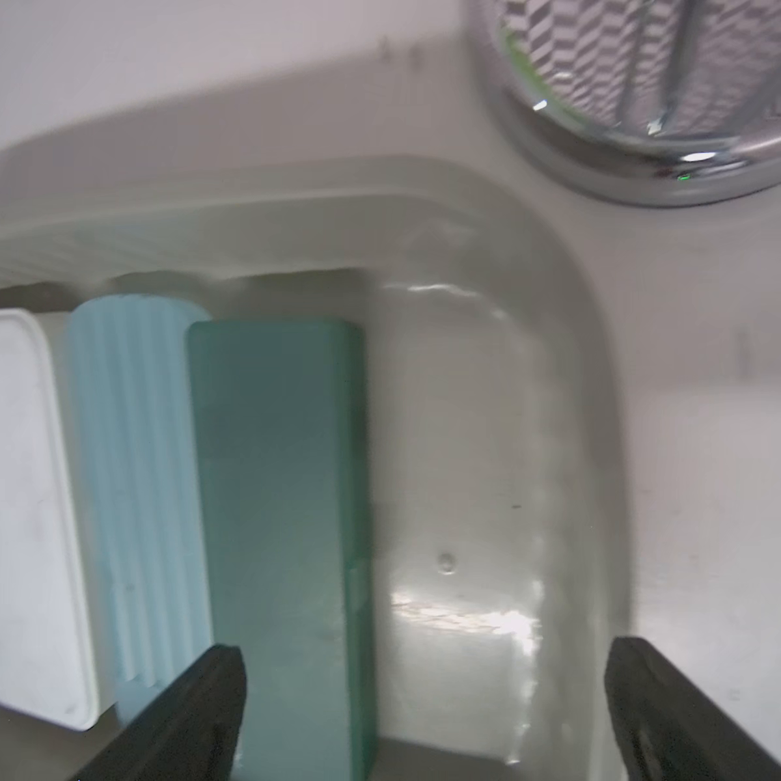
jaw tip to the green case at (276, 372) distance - 10 centimeters
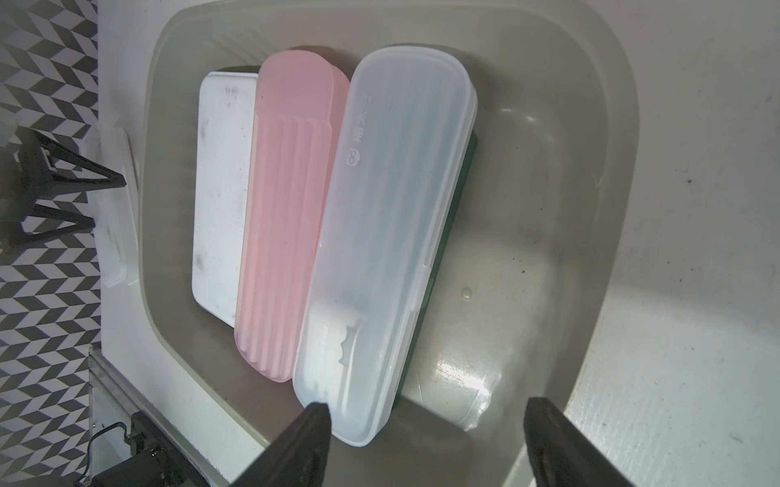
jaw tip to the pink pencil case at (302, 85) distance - 18 centimeters
